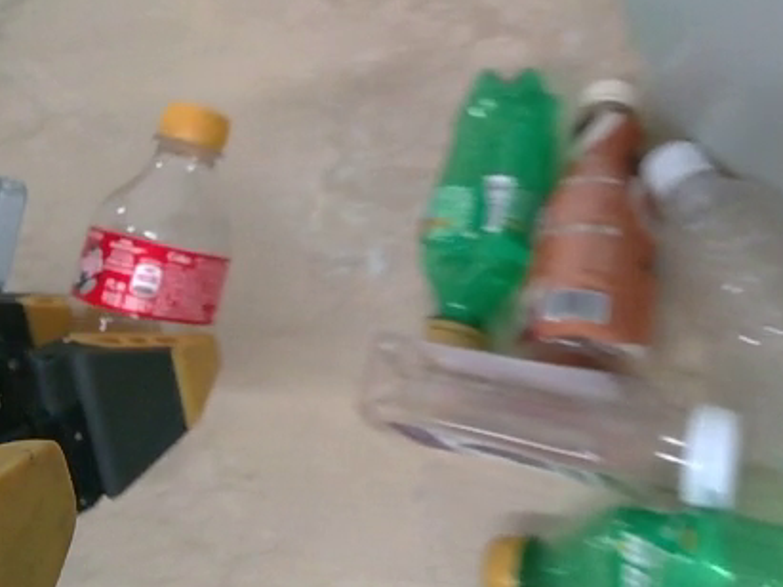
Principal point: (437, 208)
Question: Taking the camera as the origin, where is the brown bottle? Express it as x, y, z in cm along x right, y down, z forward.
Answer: (6.6, 3.2, 32.1)

